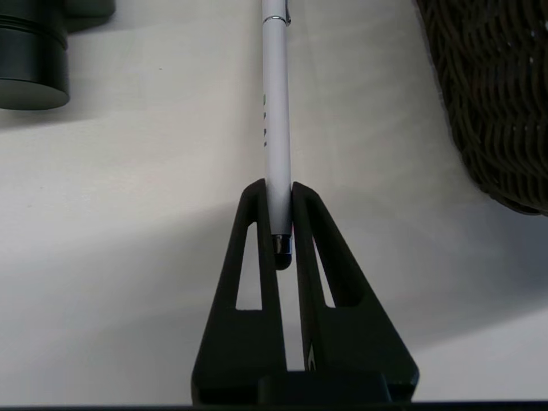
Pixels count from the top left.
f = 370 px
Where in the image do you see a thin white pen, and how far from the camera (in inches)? column 275, row 114, 5.4 in
